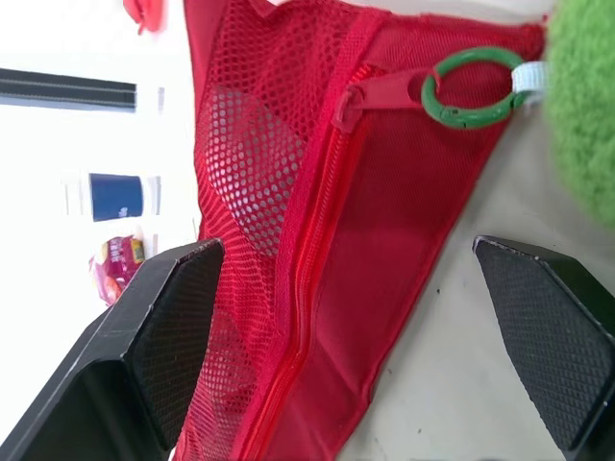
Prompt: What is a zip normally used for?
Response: It is used for opening and closing things like bags, pouches and clothes.

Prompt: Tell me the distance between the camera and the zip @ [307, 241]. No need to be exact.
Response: Somewhere near 11cm.

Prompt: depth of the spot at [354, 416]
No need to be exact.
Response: The camera is 14cm from the spot at [354, 416].

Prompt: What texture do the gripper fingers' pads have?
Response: The pads have a fine, dotted or grid-like texture.

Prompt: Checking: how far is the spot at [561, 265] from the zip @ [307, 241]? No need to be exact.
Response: That's roughly 6cm.

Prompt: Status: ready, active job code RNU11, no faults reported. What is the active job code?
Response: RNU11

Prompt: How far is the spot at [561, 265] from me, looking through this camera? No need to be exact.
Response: The camera is 7cm from the spot at [561, 265].

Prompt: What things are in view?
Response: A red mesh pouch, a ring, something fuzzy and green, two black gripper fingers, and some blurry items in the background.

